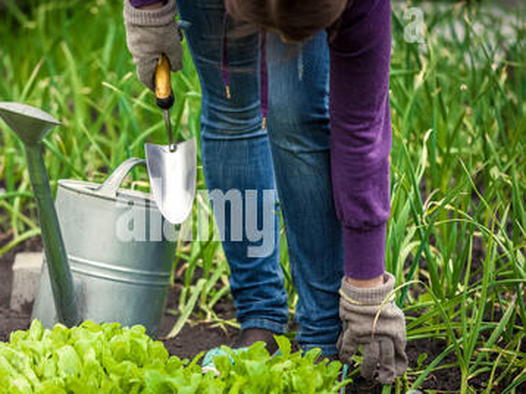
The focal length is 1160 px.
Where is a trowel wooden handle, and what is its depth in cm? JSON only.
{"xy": [163, 84], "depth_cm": 175.9}
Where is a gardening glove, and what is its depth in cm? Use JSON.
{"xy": [373, 330], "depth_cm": 164.4}
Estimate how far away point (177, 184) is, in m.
1.836
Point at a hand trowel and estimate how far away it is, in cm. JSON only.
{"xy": [171, 158], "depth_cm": 184.6}
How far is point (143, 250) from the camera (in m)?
1.942
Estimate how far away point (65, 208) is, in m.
1.960
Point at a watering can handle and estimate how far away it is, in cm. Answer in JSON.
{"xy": [118, 177], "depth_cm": 190.7}
